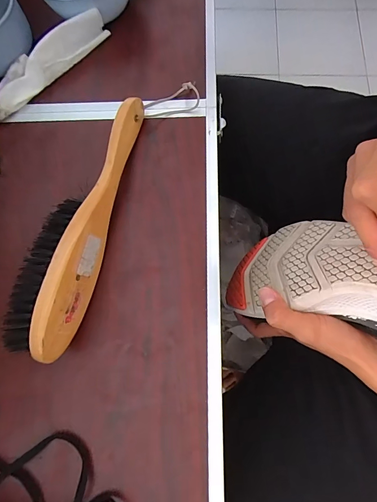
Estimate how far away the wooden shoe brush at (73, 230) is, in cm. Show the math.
Edges: (127, 98), (30, 356)
True size across the line of sight ≈ 24.5 cm
Size in pixels = √((127 − 30)² + (356 − 98)²) = 276 px
Focal length ≈ 320 px
Depth = focal length × true size ÷ size in pixels = 320 × 24.5 ÷ 276 = 28.4 cm
